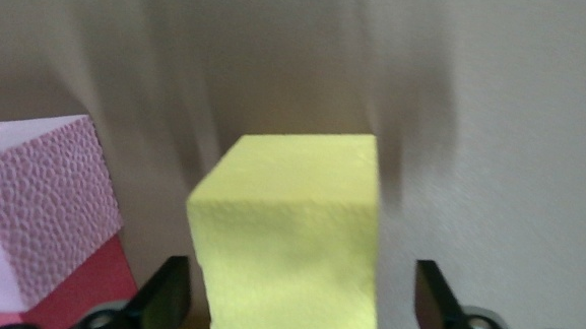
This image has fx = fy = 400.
**What's the tool-frame vertical offset between the gripper's line and the pink block located at 59,213?**
2.9 centimetres up

**What's the tool-frame vertical offset between the gripper's line and the yellow block located at 282,214?**
4.3 centimetres up

**Relative to the TCP, is the pink block located at 59,213 off to the right? Answer yes or no.**
no

**Lateral offset, tool tip to the yellow block located at 282,214?**
0.3 centimetres to the left

